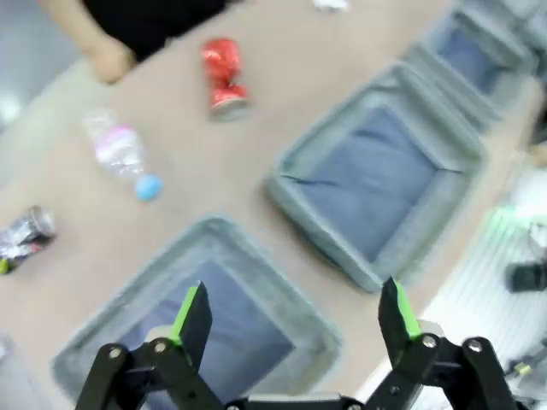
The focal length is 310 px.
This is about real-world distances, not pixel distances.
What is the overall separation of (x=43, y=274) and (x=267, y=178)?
35.3 centimetres

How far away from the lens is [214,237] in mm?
379

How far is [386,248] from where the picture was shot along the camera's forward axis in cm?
42.2

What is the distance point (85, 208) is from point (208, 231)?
0.19 metres

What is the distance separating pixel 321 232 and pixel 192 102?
273mm

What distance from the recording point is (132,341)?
0.34 metres

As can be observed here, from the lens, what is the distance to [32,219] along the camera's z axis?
314mm

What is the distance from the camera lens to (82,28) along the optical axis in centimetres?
44.3

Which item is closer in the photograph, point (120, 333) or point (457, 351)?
point (457, 351)

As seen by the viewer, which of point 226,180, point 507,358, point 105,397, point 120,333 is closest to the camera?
point 105,397

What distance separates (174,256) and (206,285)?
57 mm

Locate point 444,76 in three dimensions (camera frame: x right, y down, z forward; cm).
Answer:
(28.9, -22.9, 44.5)

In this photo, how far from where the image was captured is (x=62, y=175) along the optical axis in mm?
381

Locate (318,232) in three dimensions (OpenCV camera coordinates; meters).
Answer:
(0.049, 0.027, 0.357)

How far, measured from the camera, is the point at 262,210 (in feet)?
1.36

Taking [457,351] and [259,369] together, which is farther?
[259,369]

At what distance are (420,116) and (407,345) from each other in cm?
45.4

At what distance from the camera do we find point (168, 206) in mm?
397

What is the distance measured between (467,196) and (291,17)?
0.44 meters

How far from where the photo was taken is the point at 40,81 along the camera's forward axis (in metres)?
1.11

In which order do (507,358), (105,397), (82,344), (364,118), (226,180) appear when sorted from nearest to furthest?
(105,397)
(82,344)
(226,180)
(364,118)
(507,358)

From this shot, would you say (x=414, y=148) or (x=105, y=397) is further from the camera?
(x=414, y=148)

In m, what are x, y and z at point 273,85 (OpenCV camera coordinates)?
(-0.005, -0.195, 0.463)
